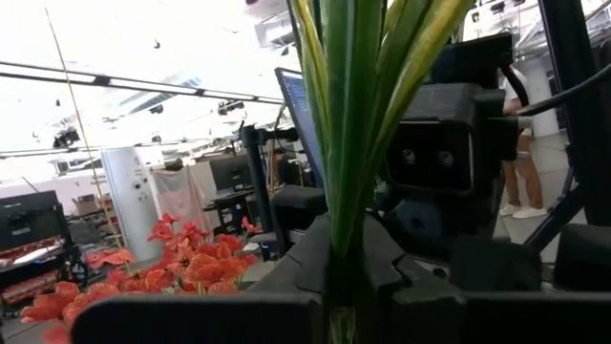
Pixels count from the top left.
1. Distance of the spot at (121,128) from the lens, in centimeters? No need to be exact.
452 centimeters.
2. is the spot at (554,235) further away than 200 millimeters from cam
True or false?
True.
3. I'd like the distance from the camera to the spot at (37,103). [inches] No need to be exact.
156 inches.
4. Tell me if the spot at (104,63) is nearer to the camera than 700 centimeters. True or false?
True.
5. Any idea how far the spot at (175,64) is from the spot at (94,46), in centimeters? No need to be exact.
88 centimeters.
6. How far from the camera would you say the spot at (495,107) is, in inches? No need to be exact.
6 inches.
